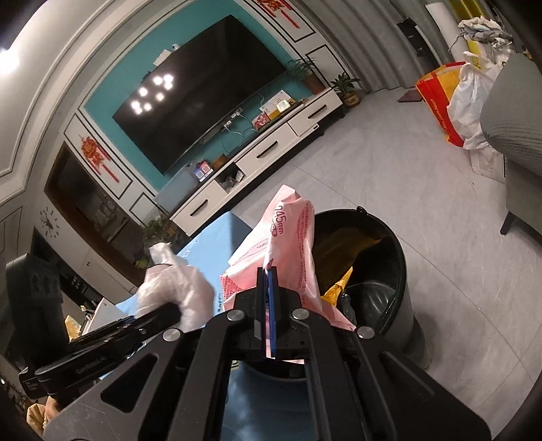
Q: What's the additional depth of the spot at pixel (147, 241) compared with the spot at pixel (196, 342)? No need to be exact. Say it as you would aloud.
A: One hundred ninety-four centimetres.
Q: What's the additional depth of the spot at pixel (241, 140) compared with the spot at pixel (231, 275)? No need to be exact. Say it as you would aloud.
A: One hundred eighty-seven centimetres.
Q: Which is farther away in this picture, the spot at pixel (282, 57) or the spot at pixel (362, 239)?
A: The spot at pixel (282, 57).
